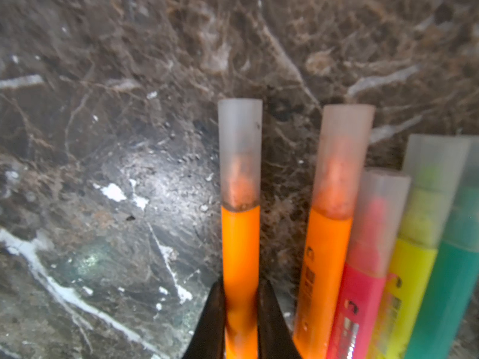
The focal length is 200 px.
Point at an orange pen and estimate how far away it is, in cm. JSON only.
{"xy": [309, 325], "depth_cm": 8.4}
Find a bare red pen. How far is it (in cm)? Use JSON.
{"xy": [385, 184], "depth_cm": 6.8}
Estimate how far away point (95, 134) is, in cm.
8.4
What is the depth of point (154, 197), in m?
0.089
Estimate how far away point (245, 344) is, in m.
0.087
